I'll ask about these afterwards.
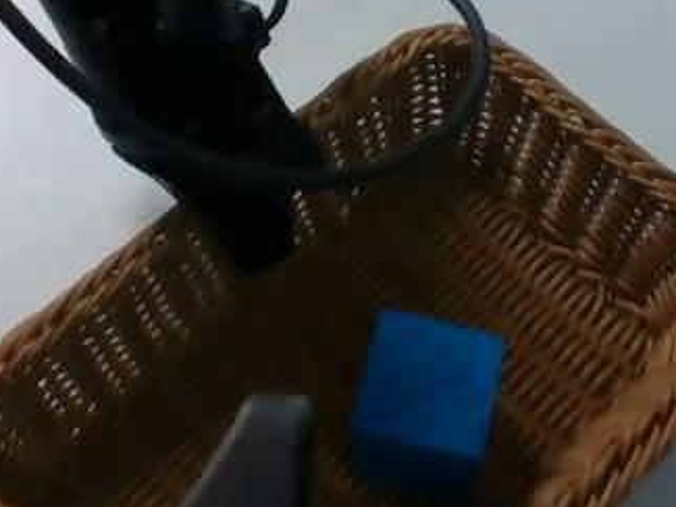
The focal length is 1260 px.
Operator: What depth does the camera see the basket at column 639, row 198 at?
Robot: 20.6 inches
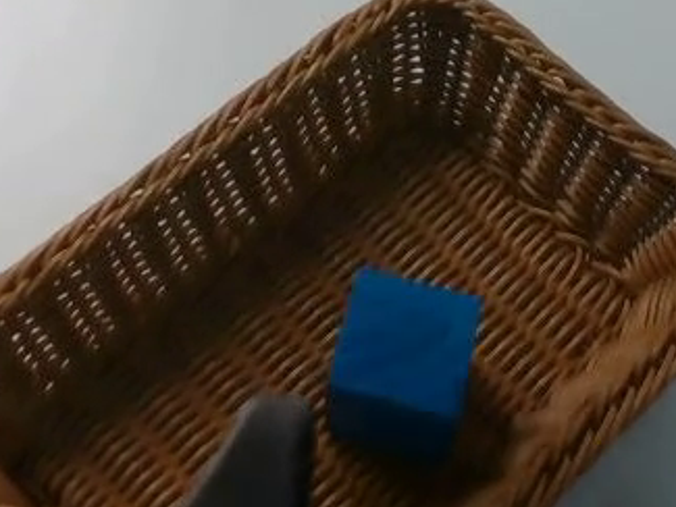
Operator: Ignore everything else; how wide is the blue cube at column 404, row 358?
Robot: 1.9 inches
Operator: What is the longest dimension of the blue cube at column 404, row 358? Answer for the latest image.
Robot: 2.7 inches
